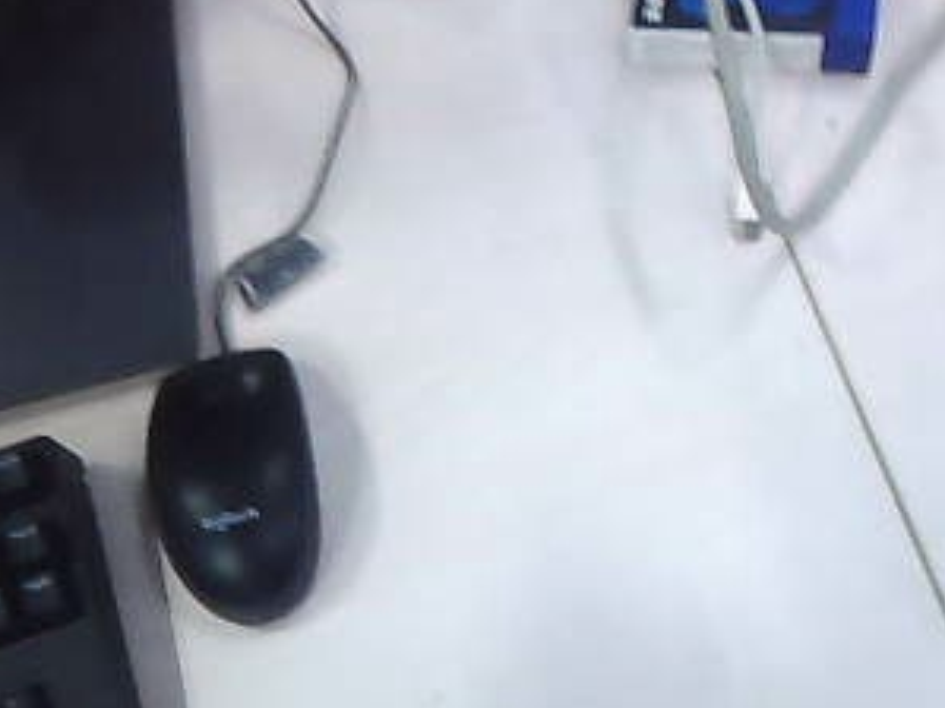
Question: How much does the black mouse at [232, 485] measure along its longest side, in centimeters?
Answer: 10.4

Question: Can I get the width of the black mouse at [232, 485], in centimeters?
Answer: 6.0

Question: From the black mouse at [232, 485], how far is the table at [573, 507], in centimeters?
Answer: 12.5

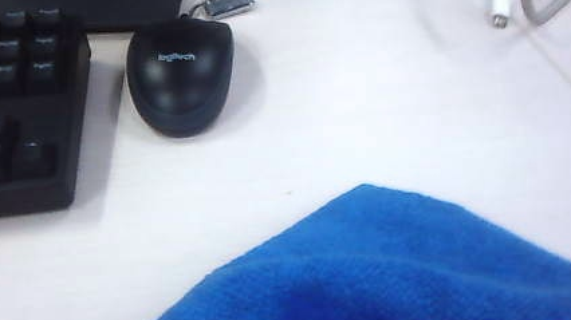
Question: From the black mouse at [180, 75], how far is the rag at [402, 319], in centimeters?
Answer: 19.0

